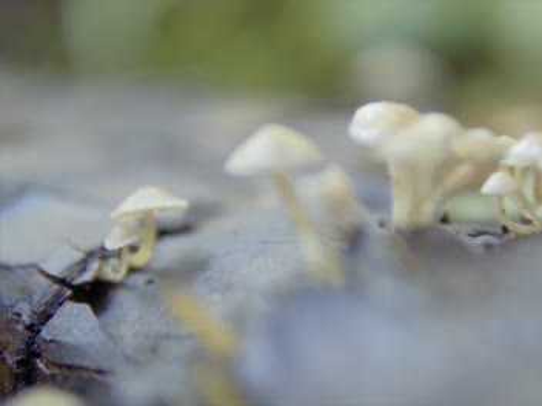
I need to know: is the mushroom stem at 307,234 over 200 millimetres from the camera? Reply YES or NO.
NO.
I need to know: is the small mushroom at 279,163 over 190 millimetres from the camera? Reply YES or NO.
NO.
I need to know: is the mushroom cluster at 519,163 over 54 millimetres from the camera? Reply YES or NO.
YES.
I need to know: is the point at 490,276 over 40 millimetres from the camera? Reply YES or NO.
YES.
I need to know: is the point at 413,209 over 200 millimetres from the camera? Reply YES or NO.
NO.
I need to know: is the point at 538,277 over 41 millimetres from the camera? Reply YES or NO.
YES.
